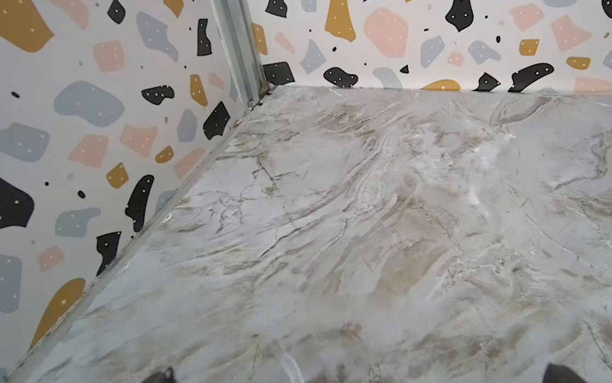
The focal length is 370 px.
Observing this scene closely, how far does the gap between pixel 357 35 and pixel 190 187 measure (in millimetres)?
276

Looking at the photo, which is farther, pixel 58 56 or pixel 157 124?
pixel 157 124

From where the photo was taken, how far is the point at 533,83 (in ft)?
1.40

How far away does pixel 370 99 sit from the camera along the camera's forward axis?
0.45 m

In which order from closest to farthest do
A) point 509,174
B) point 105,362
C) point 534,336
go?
point 534,336
point 105,362
point 509,174

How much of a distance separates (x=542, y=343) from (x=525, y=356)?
14 millimetres

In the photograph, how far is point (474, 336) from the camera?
20.6 cm

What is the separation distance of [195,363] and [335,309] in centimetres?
8.8

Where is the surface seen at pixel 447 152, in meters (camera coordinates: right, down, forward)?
(0.139, -0.035, 0.342)

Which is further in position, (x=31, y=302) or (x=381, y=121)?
(x=381, y=121)

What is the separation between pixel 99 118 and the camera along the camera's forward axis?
36.6 cm

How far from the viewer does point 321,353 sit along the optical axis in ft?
0.72

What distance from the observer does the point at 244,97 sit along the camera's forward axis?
55.1 centimetres

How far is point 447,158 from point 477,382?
19.7 cm

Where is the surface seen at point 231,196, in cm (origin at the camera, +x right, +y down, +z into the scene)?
(-6.4, 0.5, 35.1)

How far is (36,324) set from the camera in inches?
13.06

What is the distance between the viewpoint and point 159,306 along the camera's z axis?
274mm

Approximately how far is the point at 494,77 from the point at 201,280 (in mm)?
405

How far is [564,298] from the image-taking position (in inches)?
8.23

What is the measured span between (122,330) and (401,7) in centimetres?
41.4

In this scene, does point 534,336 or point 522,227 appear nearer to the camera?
point 534,336

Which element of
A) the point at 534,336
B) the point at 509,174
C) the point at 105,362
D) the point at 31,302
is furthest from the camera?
the point at 31,302

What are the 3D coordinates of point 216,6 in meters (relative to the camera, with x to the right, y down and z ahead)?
(-0.108, -0.218, 0.486)
